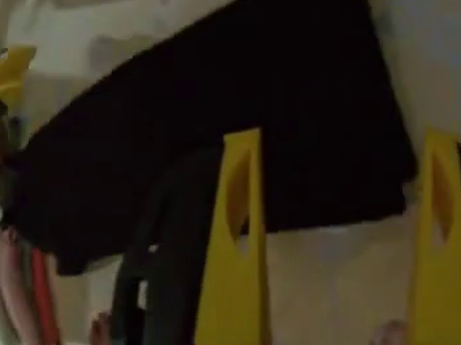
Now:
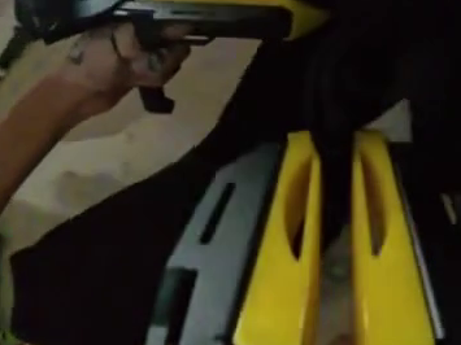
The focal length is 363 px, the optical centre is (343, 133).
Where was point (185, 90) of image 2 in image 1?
out of view
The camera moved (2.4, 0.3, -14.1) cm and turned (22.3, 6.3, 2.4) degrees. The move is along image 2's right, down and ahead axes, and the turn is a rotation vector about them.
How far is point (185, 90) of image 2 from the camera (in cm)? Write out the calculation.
Same point in image 1: out of view, so can't triangulate
Depth by eye: about 52.9 cm
